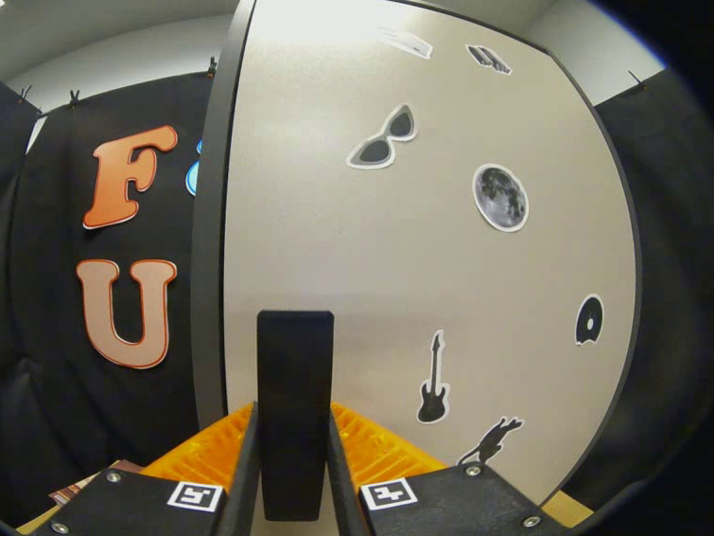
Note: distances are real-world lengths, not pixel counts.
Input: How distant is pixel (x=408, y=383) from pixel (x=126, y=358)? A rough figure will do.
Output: Approximately 26 in.
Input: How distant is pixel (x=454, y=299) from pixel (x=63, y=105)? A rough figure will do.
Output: Approximately 48 in.
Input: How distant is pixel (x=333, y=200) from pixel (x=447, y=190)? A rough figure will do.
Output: Approximately 2 in.
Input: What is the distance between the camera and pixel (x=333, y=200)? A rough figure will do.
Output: Approximately 5 in.
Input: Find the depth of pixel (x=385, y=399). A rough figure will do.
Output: Somewhere near 5 in.
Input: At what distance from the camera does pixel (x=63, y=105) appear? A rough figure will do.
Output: About 20 in from the camera.
